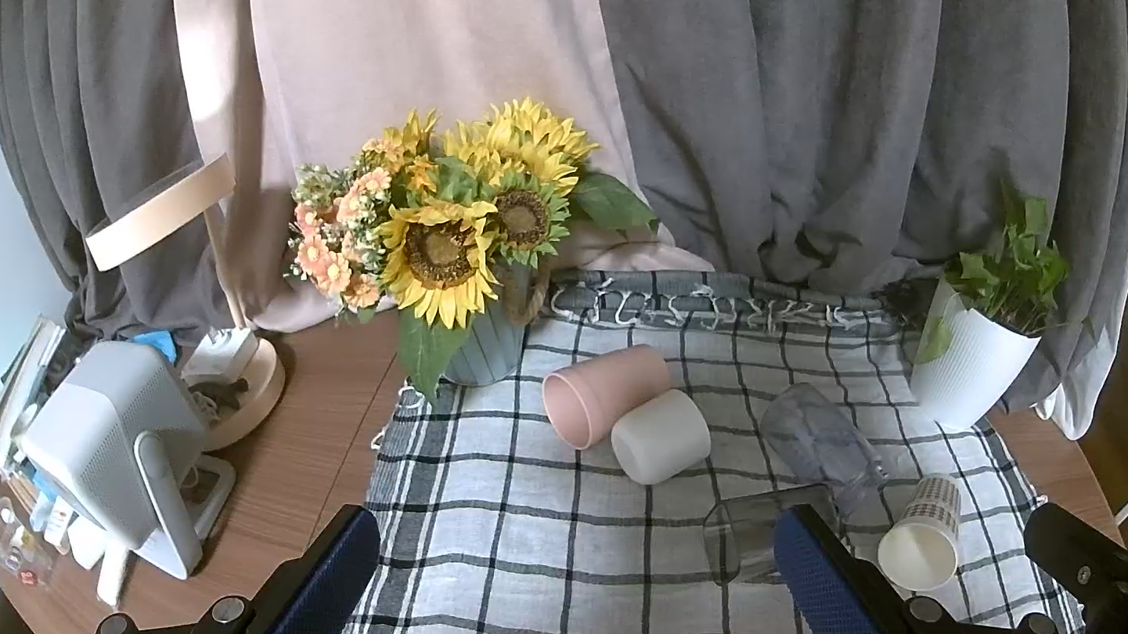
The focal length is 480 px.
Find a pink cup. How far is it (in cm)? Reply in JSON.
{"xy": [588, 396], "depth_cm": 39.9}
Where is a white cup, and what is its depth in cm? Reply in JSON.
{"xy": [918, 552], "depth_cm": 29.4}
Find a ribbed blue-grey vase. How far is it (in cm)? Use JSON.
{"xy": [488, 354], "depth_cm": 47.5}
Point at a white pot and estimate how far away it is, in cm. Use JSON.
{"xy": [957, 386], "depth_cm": 39.9}
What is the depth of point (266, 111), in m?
0.456
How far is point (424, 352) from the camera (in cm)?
36.6
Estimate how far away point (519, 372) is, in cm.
52.0
